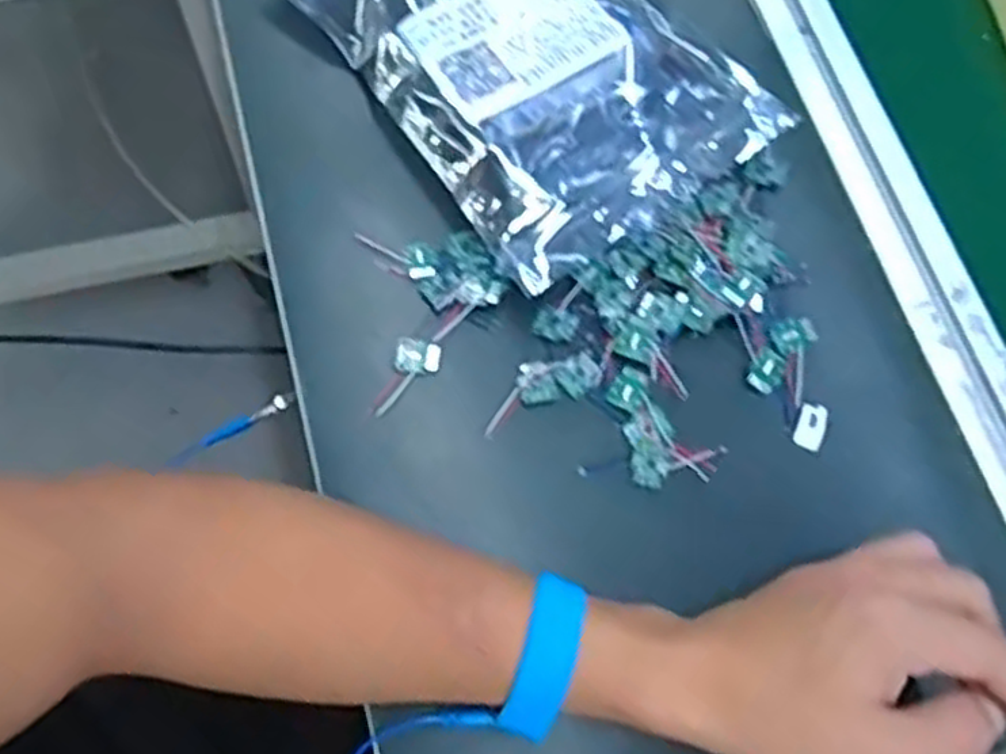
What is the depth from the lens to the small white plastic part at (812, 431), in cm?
44.1
